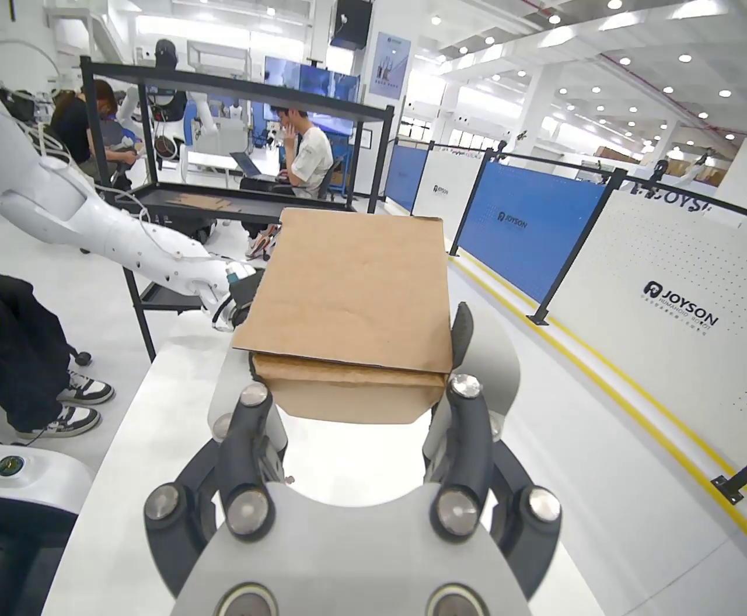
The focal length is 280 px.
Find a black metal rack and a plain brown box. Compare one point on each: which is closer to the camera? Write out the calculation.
Black metal rack: at (250, 206), depth ~ 97.4 cm
Plain brown box: at (346, 330), depth ~ 9.9 cm
Comparison: 9.9 < 97.4
Closer: plain brown box
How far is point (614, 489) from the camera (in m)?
1.088
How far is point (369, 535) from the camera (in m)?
0.052
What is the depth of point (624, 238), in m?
1.591
